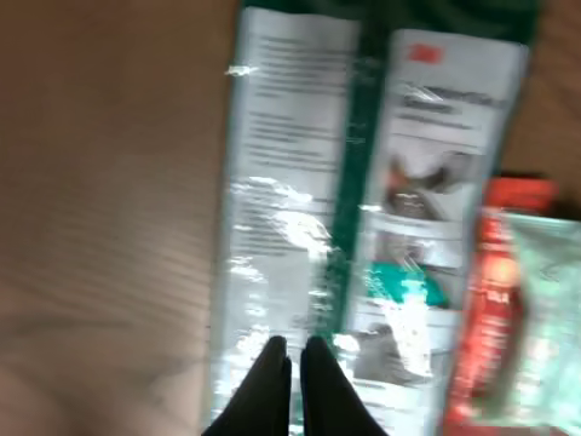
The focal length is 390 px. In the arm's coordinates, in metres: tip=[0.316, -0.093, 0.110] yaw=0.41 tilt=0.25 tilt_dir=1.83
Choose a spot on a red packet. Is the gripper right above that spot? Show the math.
Red packet: pixel (515, 194)
Where the gripper would land: (281, 240)
Gap right in the picture: about 0.122 m
Gap up in the picture: about 0.023 m
Picture right, in the arm's axes = (cos(yaw), sin(yaw)) = (cos(0.41), sin(0.41)) = (0.917, 0.399)
Picture up, in the arm's axes = (-sin(yaw), cos(yaw)) = (-0.399, 0.917)
Move = gap right * picture right + gap up * picture up = 0.122 * (0.917, 0.399) + 0.023 * (-0.399, 0.917) = (0.103, 0.070) m
New position = tip + move = (0.316, -0.093) + (0.103, 0.070) = (0.419, -0.023) m
Distance to move = sqrt(0.103^2 + 0.070^2) = 0.125 m
Lined up (within 0.02 m)? 0.125 >= 0.02, so no
